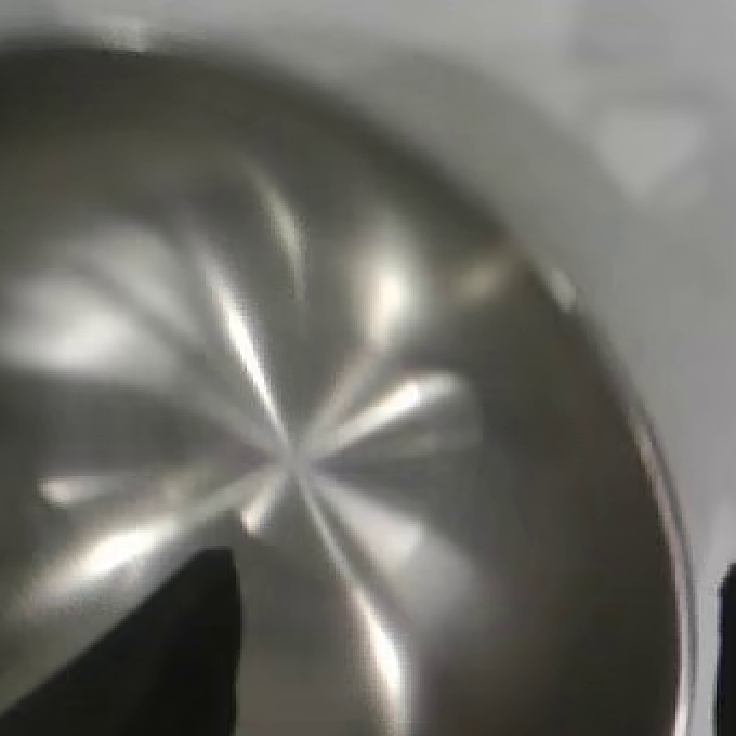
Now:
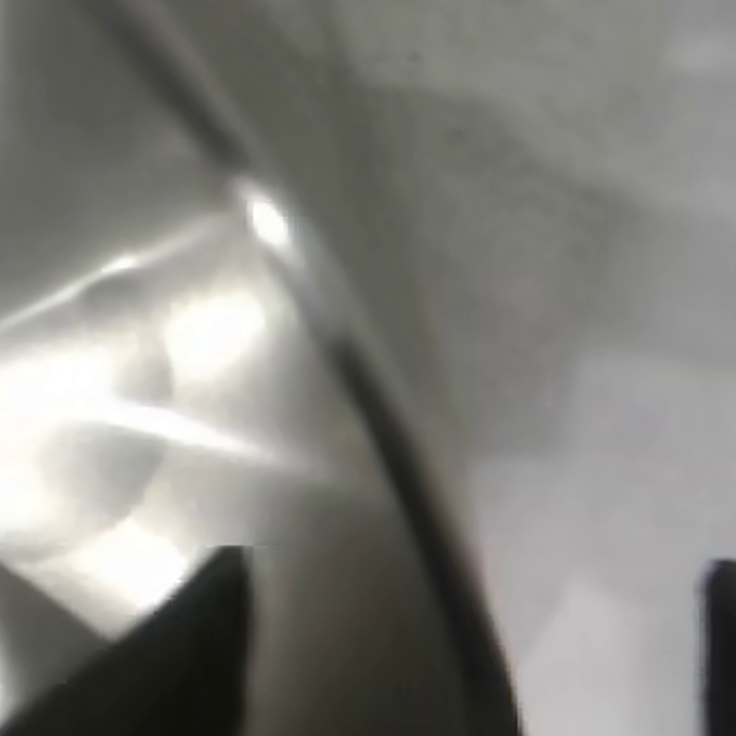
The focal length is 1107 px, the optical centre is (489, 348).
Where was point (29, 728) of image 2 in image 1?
on the gripper
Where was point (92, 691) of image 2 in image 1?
on the gripper
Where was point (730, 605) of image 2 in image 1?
on the gripper
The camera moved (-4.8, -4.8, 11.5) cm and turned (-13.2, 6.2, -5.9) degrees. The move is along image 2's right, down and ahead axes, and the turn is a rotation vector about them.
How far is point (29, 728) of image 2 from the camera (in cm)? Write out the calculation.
Match in image 1: it moves with the camera, so can't triangulate
Depth ~ 8.3 cm
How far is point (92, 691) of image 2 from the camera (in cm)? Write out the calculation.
Match in image 1: it moves with the camera, so can't triangulate
Depth ~ 9.1 cm
